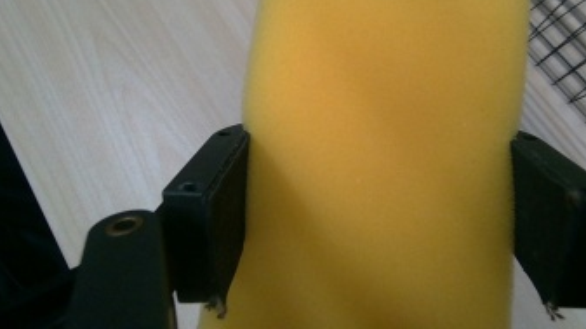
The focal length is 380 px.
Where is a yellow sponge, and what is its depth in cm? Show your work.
Position in the image: (388, 54)
Endpoints: (252, 136), (509, 152)
Size in the image = √((509 − 252)² + (152 − 136)²) = 257 px
Physical size ≈ 5.6 cm
Distance from the camera = focal length × physical size ÷ size in the image = 380 × 5.6 ÷ 257 = 8.3 cm
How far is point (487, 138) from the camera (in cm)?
8.0
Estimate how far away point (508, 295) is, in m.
0.081
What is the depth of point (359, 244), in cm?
8.0
